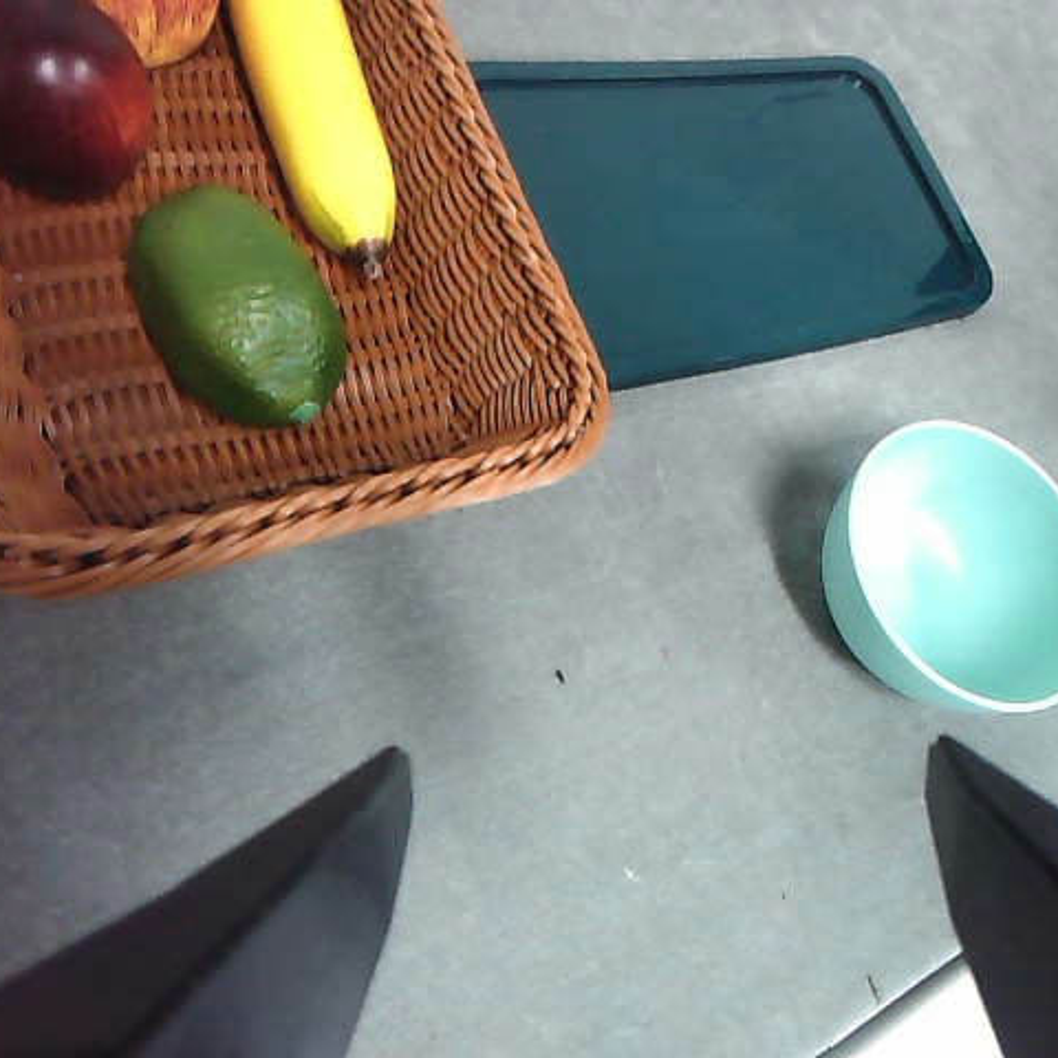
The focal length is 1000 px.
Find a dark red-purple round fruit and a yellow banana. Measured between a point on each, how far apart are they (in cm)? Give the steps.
Dark red-purple round fruit: pixel (45, 89), depth: about 30.0 cm
Yellow banana: pixel (314, 115), depth: about 35.5 cm
Offset across the image: about 6.3 cm
Depth offset = 35.5 - 30.0 = 5.5 cm
Straight-line distance = sqrt(offset across the image^2 + depth offset^2) = sqrt(6.3^2 + 5.5^2) = 8.4 cm
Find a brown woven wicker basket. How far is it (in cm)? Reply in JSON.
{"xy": [483, 422], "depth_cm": 37.0}
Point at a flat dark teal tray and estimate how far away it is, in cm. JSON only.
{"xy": [726, 203], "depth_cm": 49.0}
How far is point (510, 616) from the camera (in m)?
0.364
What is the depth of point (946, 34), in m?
0.630
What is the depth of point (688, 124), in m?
0.501
